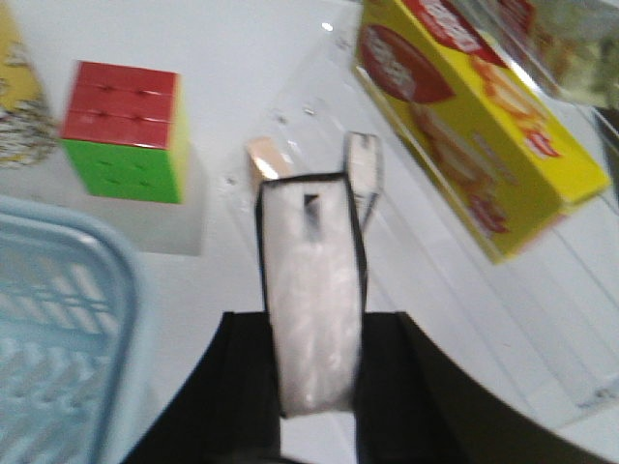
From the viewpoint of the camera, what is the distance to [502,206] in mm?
303

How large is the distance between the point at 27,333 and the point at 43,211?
0.187 m

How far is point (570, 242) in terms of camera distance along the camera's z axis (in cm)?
54.3

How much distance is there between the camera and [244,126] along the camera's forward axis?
1.784 ft

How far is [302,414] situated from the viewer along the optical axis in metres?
0.095

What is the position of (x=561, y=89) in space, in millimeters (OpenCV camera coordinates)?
(154, -79, 290)

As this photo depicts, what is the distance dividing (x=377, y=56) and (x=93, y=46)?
1.225 feet

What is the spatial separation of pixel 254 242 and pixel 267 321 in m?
0.377

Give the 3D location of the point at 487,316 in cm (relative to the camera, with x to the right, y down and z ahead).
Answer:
(18.2, 9.6, 48.1)

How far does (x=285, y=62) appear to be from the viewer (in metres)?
0.606

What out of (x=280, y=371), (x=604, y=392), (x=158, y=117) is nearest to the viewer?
(x=280, y=371)

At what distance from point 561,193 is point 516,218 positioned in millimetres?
38

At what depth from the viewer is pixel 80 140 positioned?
396mm

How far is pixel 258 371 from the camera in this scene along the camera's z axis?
0.293 ft

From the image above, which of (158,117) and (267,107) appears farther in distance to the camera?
(267,107)

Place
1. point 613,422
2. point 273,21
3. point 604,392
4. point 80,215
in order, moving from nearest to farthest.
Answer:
point 80,215 < point 604,392 < point 613,422 < point 273,21

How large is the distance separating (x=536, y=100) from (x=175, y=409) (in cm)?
28.6

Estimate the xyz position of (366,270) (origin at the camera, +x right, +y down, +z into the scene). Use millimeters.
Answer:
(13, 11, 105)

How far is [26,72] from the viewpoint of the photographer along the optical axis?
0.402 m

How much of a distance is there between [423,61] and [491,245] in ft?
0.434

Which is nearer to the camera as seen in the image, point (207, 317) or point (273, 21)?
point (207, 317)

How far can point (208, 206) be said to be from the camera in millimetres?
490

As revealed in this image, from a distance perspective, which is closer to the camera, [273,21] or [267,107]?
[267,107]
